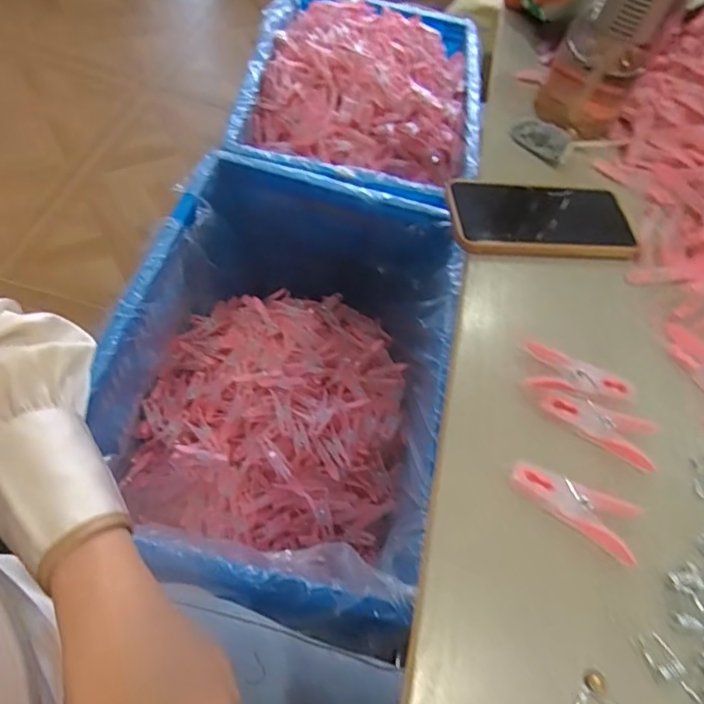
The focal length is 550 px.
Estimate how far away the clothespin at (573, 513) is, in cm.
32.8
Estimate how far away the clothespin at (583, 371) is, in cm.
37.7
